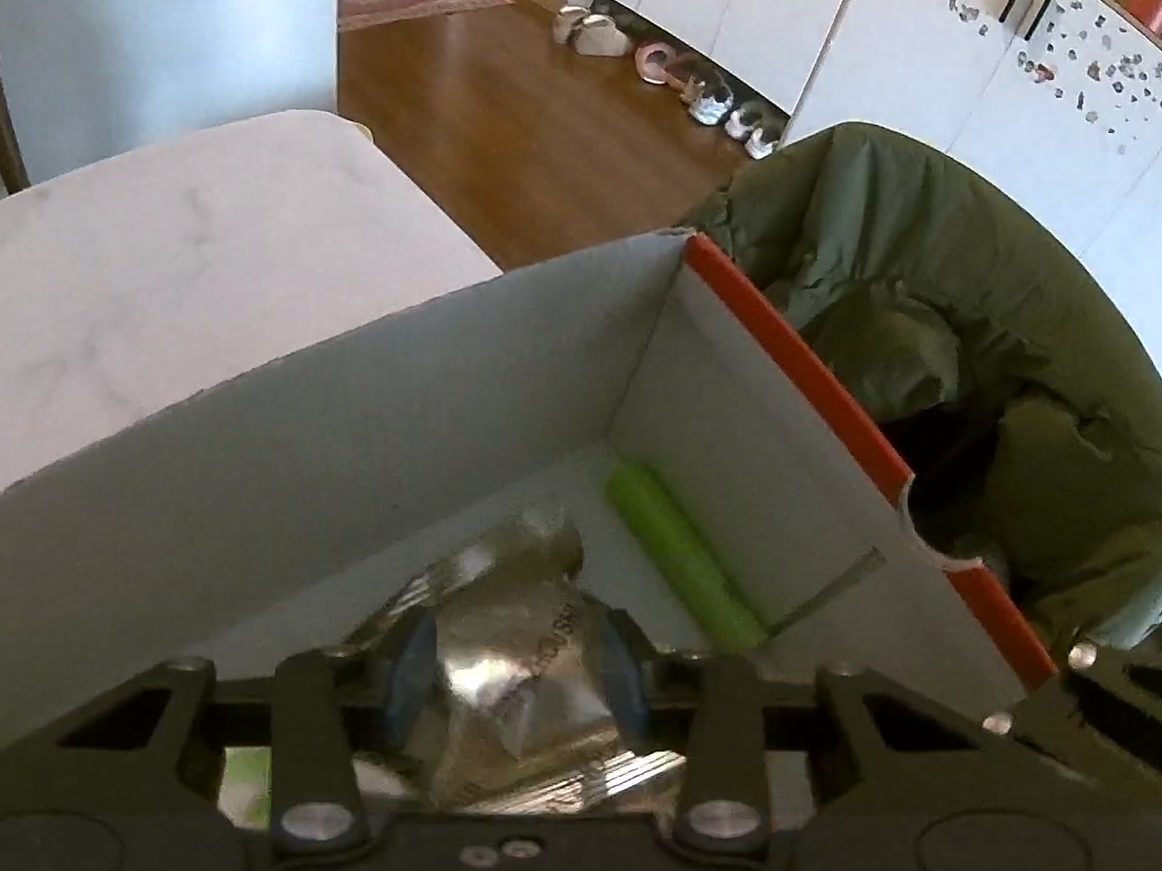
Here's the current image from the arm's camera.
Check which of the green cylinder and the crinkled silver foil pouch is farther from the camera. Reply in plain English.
It's the green cylinder.
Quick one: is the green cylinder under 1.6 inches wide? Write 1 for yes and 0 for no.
1
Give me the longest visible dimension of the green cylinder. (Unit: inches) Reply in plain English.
It measures roughly 3.2 inches.
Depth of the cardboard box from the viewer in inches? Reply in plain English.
It's roughly 6.2 inches from the lens.
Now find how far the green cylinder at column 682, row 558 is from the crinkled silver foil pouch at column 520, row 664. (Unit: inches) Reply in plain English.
Looks like 3.0 inches.
